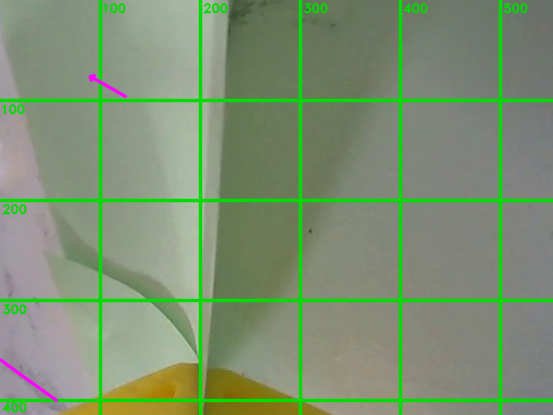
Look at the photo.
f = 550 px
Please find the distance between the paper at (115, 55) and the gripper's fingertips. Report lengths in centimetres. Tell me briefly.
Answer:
I'd put it at 7.0 centimeters.
